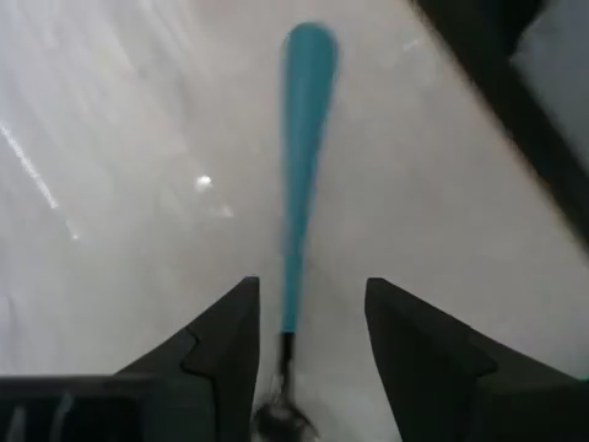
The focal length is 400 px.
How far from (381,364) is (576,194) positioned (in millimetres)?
111

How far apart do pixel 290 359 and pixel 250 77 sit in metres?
0.09

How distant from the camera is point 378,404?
0.13 meters

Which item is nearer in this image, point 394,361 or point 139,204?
point 394,361

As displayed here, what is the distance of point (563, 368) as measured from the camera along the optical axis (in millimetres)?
145

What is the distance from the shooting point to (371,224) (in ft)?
0.45

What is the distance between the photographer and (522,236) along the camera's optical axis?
0.15 meters

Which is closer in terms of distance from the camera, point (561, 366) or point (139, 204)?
point (139, 204)

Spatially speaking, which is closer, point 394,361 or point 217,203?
point 394,361

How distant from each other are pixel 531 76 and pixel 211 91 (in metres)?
0.12

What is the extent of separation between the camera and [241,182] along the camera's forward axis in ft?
0.42

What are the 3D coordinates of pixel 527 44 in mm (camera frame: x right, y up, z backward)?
(87, 66, -152)

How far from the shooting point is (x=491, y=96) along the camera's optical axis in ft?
0.48

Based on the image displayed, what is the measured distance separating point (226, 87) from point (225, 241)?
0.05 meters

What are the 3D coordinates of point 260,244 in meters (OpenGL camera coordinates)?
(-0.011, -0.008, -0.128)

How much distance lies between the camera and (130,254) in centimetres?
12.1

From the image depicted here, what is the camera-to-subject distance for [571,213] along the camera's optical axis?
15.0cm
